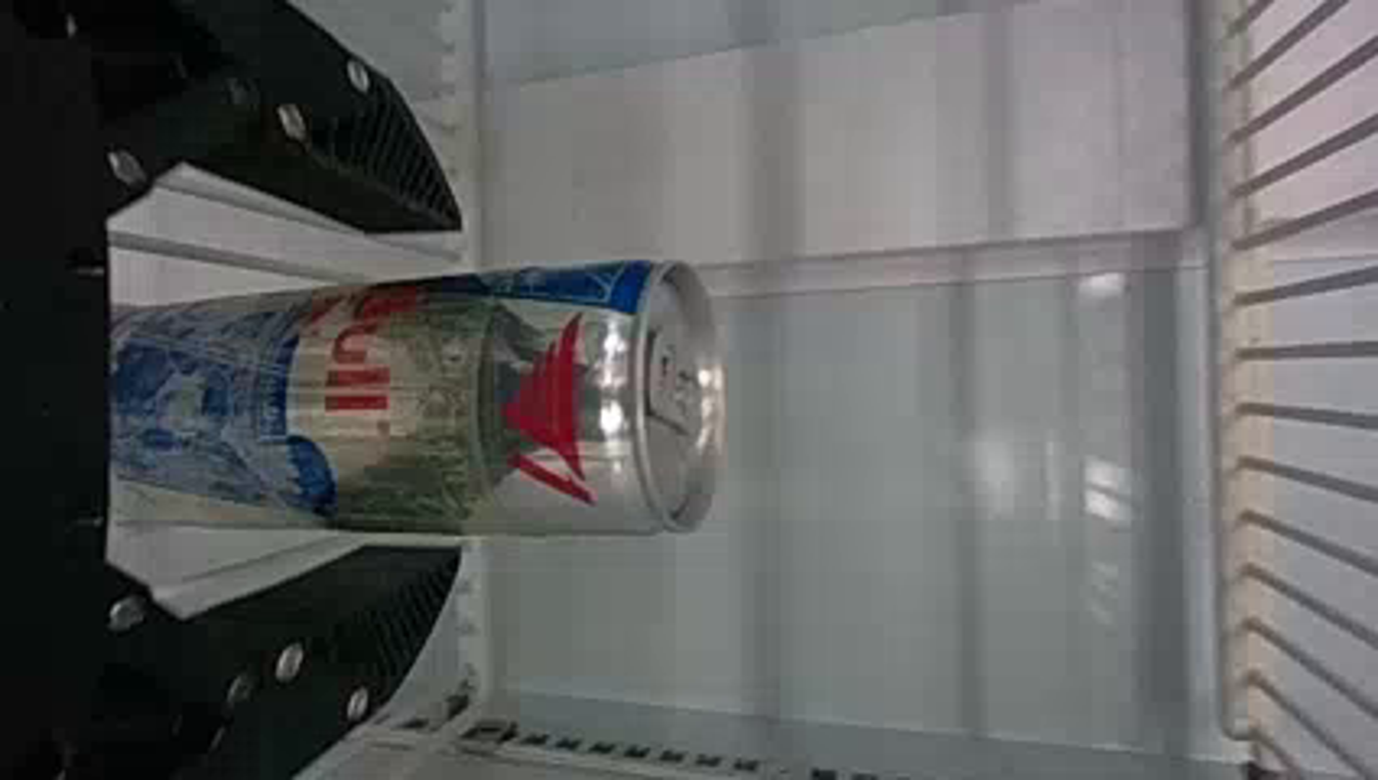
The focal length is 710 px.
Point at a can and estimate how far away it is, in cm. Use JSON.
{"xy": [476, 401], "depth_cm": 12.7}
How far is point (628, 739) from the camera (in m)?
0.276
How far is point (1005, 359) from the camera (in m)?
0.257
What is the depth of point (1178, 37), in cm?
23.0
